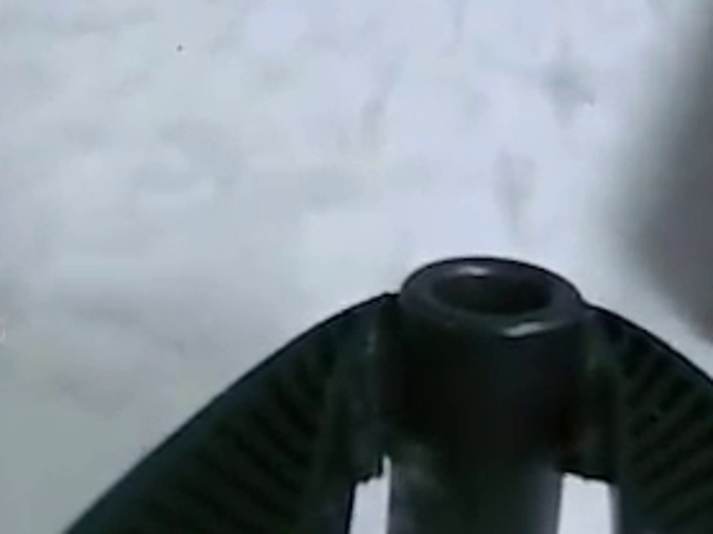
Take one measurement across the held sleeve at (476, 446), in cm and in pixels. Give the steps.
Real size: about 1.9 cm
Edge pixels: (390, 444), (571, 450)
Size in the image = sqrt((571 - 390)^2 + (450 - 444)^2) = 181 px
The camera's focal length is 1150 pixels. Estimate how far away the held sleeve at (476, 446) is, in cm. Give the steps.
Depth = focal length * real size / size in the image = 1150 * 1.9 / 181 = 12.1 cm
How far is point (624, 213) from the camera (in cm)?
21.5
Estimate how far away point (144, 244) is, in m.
0.20
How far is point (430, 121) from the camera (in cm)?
22.3
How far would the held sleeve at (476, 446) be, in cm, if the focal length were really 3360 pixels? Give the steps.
Depth = focal length * real size / size in the image = 3360 * 1.9 / 181 = 35.3 cm
